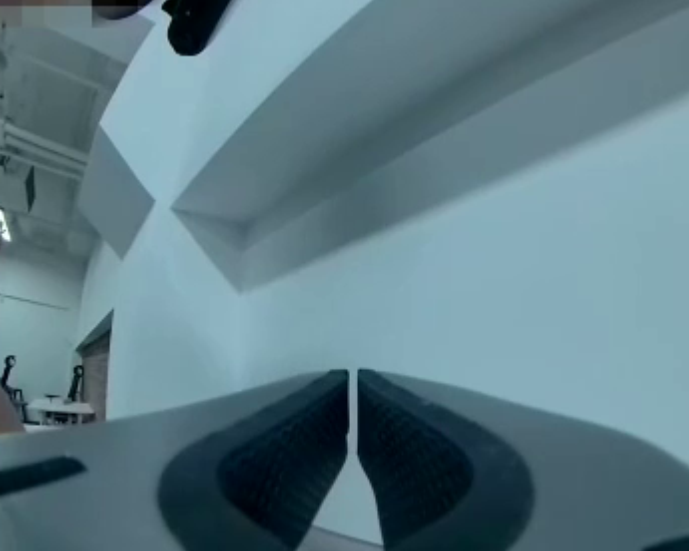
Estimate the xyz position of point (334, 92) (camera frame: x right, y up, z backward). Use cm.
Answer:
(-1.3, 21.2, -31.2)

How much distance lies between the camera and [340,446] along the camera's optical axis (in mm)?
109

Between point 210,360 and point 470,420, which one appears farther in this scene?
point 210,360

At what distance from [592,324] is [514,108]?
0.224 metres

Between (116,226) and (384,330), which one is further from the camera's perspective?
(116,226)

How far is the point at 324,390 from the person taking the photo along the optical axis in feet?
0.332

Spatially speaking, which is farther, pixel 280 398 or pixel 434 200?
pixel 434 200

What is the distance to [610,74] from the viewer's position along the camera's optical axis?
0.621 ft

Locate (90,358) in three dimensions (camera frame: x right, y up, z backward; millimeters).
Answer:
(-2632, -949, -2649)

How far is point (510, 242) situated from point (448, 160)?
0.388 feet

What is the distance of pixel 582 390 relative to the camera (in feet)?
0.668

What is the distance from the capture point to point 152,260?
48.0 centimetres

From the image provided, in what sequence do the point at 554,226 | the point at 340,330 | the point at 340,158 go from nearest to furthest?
the point at 554,226 < the point at 340,330 < the point at 340,158

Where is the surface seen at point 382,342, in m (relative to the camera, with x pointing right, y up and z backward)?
(0.043, -0.077, -0.344)

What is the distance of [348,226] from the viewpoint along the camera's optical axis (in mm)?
404

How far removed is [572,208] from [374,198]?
23.0 centimetres

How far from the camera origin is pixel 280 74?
0.298 metres

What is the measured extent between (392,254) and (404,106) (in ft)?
0.632

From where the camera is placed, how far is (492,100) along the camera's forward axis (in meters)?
0.276

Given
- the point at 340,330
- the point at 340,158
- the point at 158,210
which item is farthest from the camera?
the point at 158,210

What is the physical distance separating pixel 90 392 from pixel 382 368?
3575 millimetres

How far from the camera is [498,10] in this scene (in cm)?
21.2

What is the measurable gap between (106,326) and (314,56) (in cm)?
195.3
